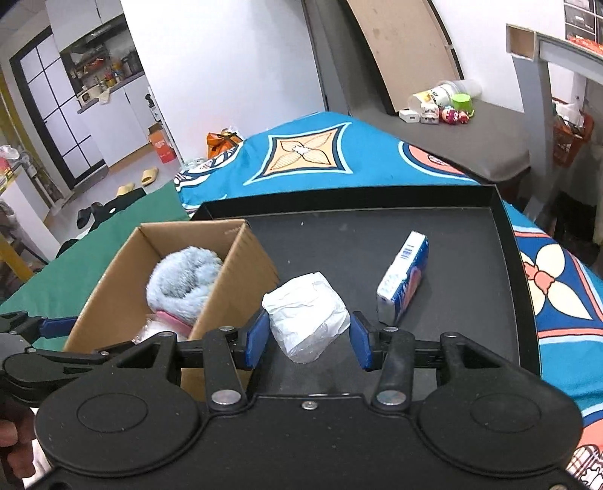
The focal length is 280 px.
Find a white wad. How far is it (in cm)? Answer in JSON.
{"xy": [305, 317], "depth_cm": 13.2}
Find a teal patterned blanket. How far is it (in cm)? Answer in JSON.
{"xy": [377, 166], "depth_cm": 42.0}
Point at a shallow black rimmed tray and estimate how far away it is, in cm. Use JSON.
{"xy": [470, 241], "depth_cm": 27.4}
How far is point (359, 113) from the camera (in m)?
0.656
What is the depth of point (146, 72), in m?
1.025
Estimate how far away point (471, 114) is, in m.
0.568
